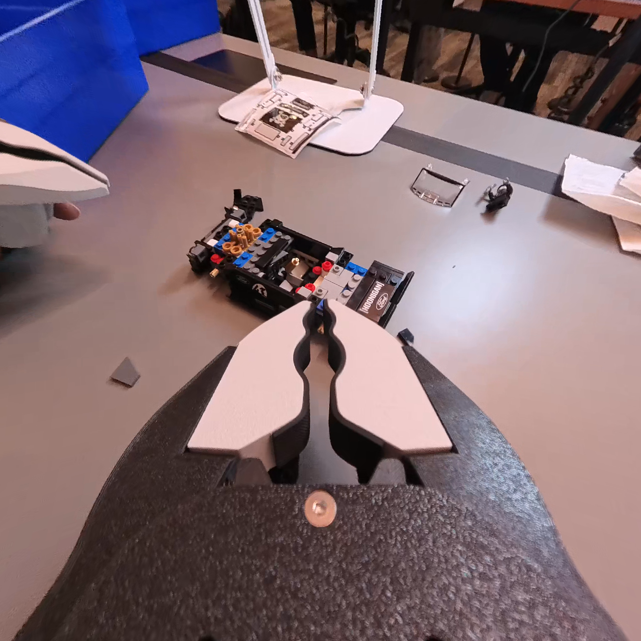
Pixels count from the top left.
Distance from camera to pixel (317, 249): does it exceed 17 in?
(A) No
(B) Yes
A
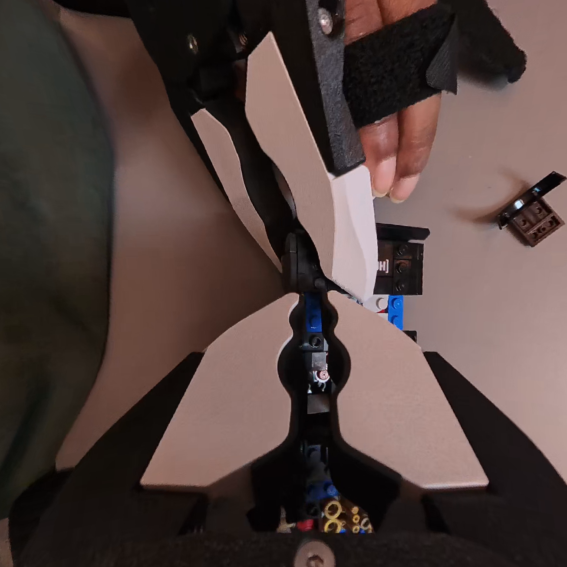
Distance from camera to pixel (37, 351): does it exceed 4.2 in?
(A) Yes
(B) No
A
